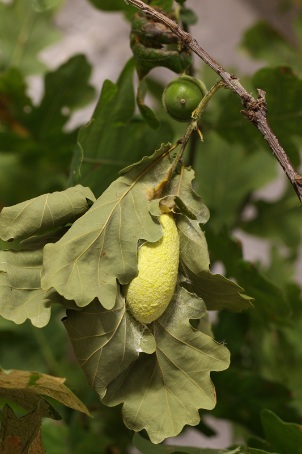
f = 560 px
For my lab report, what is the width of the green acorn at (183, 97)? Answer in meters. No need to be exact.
0.02
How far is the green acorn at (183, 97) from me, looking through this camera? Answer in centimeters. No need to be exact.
23
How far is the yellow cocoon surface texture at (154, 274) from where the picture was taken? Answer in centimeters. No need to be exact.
21
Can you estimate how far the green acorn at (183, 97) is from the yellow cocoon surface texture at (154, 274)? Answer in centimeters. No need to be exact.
7
